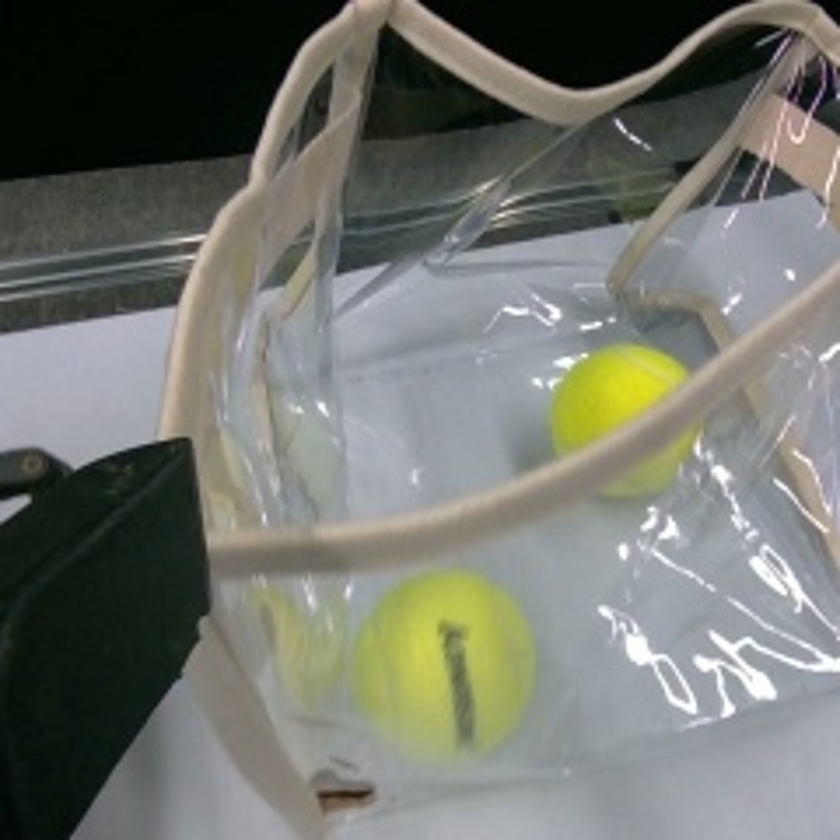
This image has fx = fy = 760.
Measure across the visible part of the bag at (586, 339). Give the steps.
Real span ~ 24.7 cm
Endpoints: (586, 92), (586, 771)
Span in pixels = 771 - 92 = 679 px
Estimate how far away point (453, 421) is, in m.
0.37
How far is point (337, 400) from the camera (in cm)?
37.2
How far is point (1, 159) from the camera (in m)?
1.22
